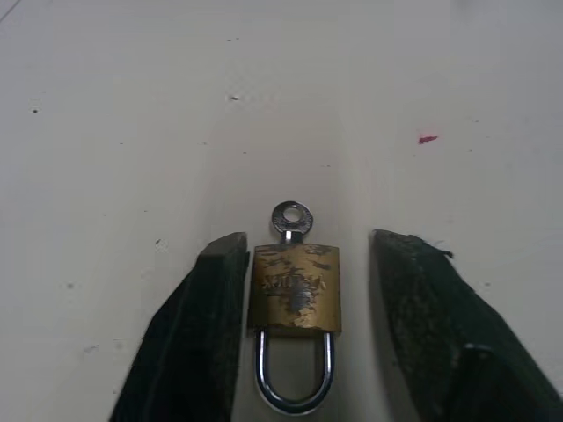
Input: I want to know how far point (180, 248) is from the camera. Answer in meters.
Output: 0.107 m.
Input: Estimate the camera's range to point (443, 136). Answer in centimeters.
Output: 12.1 cm.
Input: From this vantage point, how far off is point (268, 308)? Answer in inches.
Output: 3.4 in.
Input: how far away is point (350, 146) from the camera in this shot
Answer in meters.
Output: 0.123 m.
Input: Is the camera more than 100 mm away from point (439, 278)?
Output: Nope.
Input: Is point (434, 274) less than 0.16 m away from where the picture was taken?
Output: Yep.
